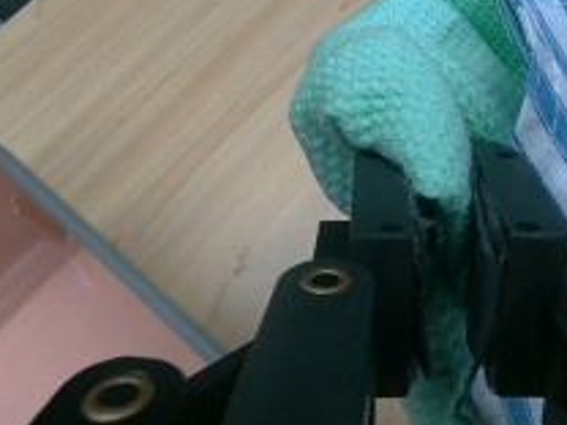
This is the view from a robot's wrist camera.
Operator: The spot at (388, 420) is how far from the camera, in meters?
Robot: About 0.237 meters.
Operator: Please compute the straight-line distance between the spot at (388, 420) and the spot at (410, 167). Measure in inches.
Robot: About 6.8 inches.
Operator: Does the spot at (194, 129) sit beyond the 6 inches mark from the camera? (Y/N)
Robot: Y.
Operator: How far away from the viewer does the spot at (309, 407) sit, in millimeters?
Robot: About 56 millimeters.
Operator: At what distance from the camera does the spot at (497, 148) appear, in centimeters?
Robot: About 9.9 centimeters.
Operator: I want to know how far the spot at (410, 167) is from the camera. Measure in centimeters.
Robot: About 9.2 centimeters.
